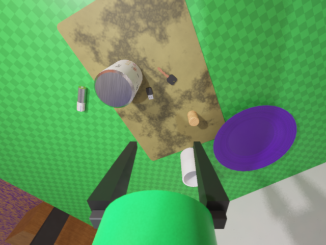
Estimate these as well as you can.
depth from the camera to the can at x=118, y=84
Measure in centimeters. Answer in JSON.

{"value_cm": 29.1}

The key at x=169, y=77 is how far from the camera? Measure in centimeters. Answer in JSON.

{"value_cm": 38.6}

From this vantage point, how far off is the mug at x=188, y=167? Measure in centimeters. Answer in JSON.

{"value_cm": 43.3}

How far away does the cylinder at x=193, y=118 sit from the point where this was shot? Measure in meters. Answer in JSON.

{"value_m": 0.399}

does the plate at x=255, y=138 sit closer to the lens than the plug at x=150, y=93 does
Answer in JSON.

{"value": false}

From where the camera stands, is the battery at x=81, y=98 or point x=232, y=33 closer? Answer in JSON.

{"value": "point x=232, y=33"}

